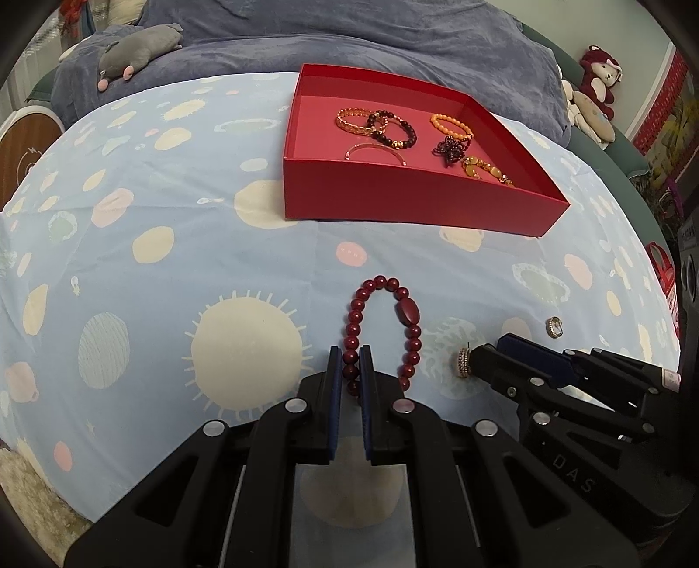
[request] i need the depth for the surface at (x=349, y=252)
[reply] 16.8 cm.
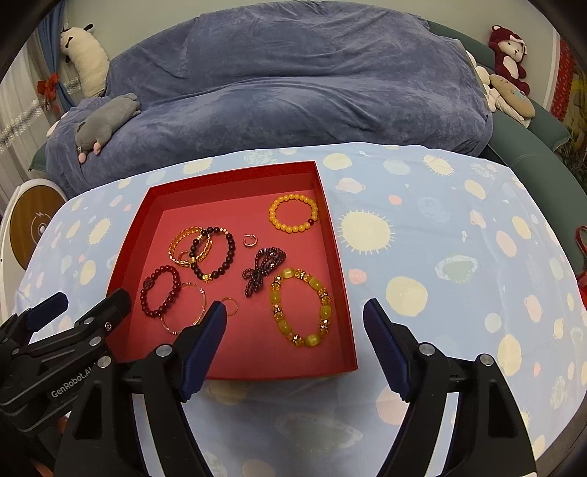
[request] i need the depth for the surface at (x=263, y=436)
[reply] 14.3 cm.
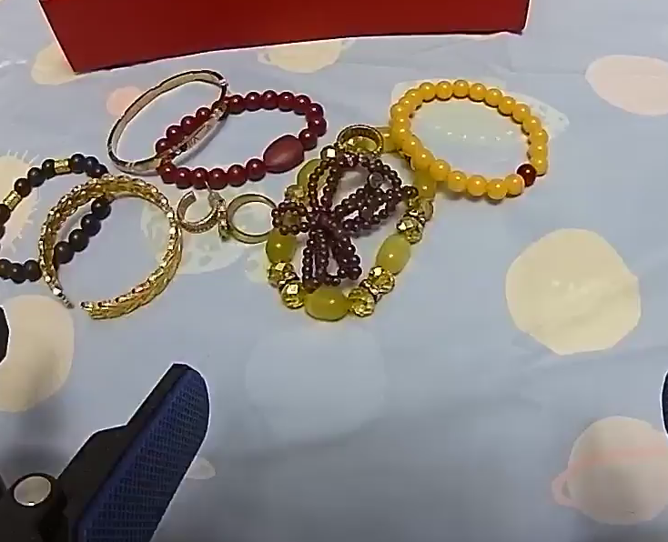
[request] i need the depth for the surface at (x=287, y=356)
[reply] 17.8 cm.
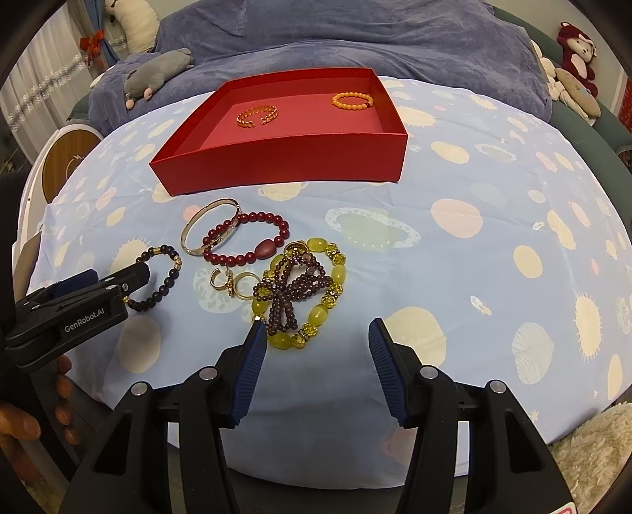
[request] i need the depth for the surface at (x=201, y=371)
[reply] 7.6 cm.
